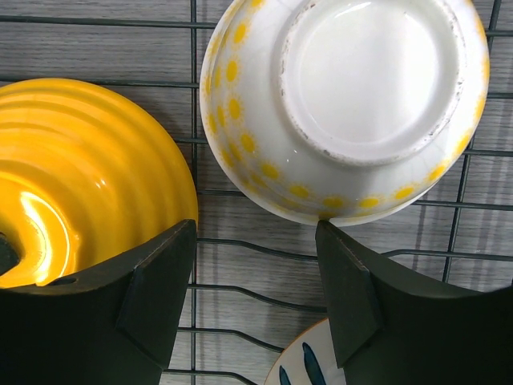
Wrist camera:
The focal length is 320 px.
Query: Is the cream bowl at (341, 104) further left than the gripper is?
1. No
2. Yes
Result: 1.
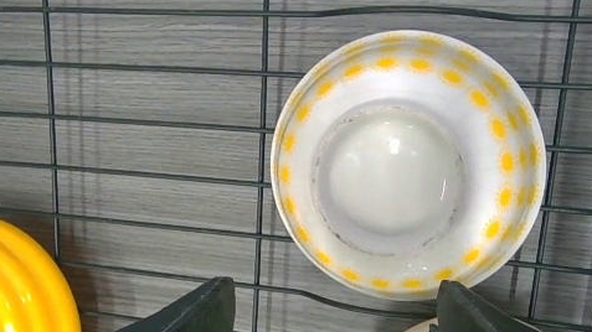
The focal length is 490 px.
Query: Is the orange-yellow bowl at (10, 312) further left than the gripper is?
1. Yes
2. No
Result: 1.
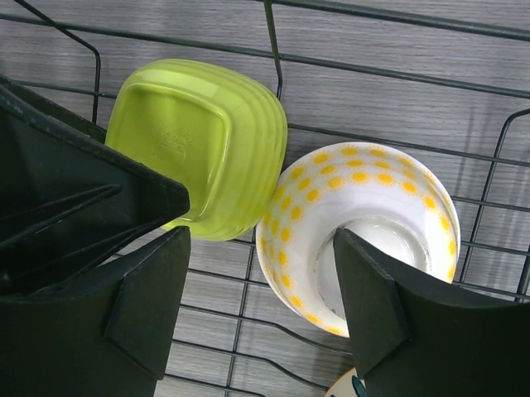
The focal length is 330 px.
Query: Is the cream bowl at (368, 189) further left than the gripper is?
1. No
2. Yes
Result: 1.
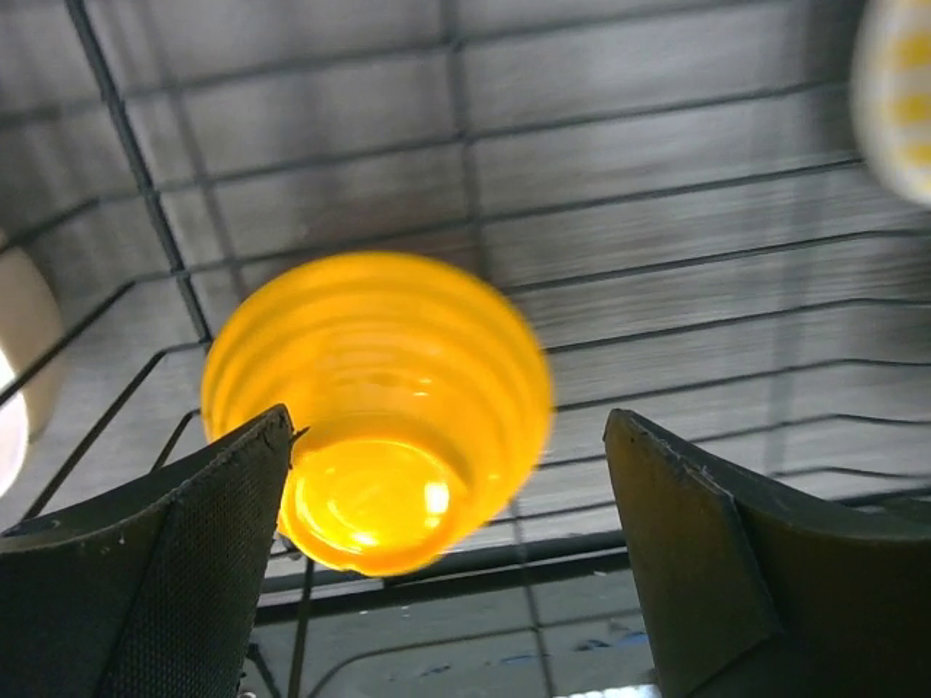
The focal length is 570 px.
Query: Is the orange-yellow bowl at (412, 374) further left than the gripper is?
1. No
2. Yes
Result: 2.
